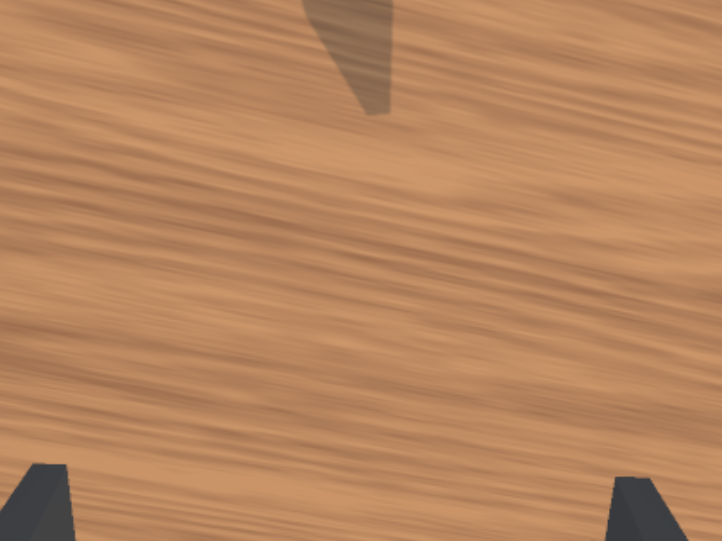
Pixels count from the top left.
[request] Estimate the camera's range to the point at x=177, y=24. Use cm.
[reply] About 16.0 cm
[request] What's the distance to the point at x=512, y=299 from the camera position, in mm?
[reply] About 189 mm
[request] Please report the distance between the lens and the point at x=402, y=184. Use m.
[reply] About 0.176 m
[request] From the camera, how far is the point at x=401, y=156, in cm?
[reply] About 17.4 cm
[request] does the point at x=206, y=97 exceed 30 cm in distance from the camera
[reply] No
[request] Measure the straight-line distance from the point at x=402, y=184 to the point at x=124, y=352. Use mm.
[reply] About 72 mm
